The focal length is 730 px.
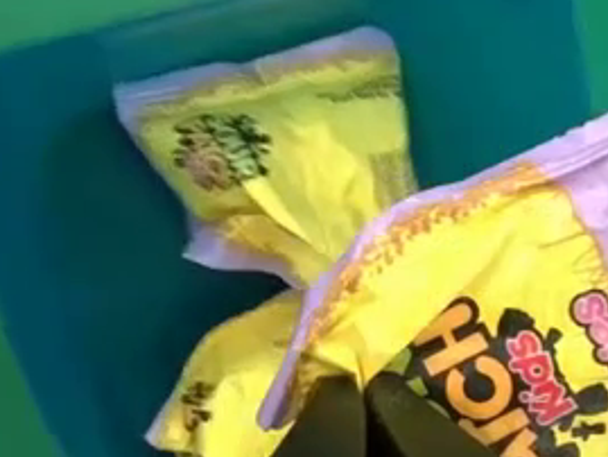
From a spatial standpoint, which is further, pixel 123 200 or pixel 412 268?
pixel 123 200

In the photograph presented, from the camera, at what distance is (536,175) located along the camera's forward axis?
100 mm

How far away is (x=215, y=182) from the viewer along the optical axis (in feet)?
0.562

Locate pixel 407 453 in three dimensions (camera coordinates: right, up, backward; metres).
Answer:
(0.011, -0.024, -0.078)

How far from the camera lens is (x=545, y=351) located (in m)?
0.101

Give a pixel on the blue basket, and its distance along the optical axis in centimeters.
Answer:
(46, 231), 19.6 centimeters

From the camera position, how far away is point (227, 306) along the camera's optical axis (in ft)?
0.682

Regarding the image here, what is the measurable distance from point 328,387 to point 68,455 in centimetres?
13.1

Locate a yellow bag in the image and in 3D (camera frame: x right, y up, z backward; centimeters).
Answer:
[554, 376], at (3.4, -2.0, -10.1)

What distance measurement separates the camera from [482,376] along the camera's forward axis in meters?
0.101

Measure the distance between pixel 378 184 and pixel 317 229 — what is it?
2.3 cm

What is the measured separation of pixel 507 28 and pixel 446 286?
9.6 centimetres

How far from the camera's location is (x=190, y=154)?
173mm

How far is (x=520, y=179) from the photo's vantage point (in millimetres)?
100

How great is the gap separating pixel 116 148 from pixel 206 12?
43mm

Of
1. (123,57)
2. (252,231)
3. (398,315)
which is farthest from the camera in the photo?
(123,57)

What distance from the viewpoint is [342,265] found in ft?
0.328

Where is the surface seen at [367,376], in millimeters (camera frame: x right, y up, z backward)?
(9, -20, -99)

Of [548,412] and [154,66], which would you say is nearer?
[548,412]
